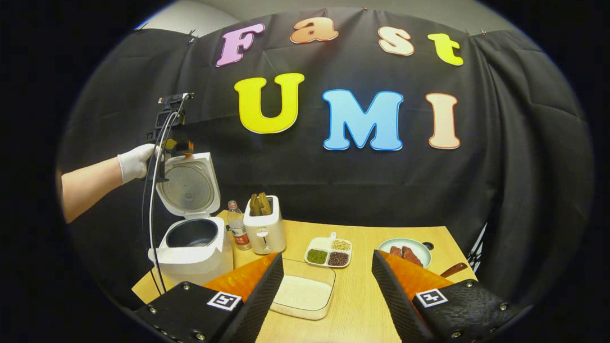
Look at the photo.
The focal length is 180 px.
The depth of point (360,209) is 81 centimeters.
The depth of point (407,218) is 77 centimeters.
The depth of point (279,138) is 80 centimeters.
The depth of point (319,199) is 84 centimeters.
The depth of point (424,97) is 62 centimeters.
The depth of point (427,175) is 70 centimeters.
